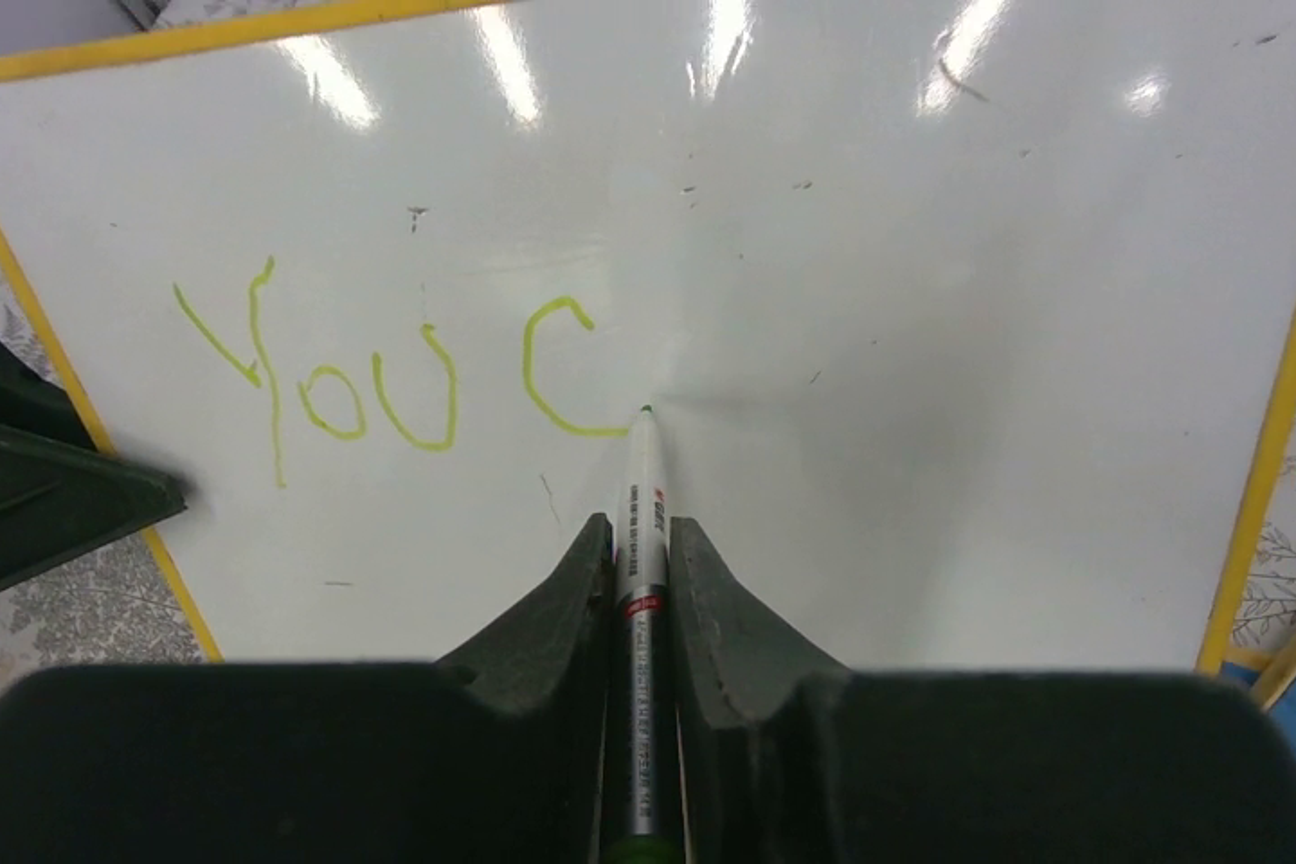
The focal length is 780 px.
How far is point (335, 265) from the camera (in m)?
0.211
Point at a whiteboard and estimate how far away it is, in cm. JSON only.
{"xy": [899, 233], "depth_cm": 18.3}
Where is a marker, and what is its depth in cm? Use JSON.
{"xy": [639, 760], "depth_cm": 9.3}
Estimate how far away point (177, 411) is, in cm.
24.6
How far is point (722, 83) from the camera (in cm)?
17.4
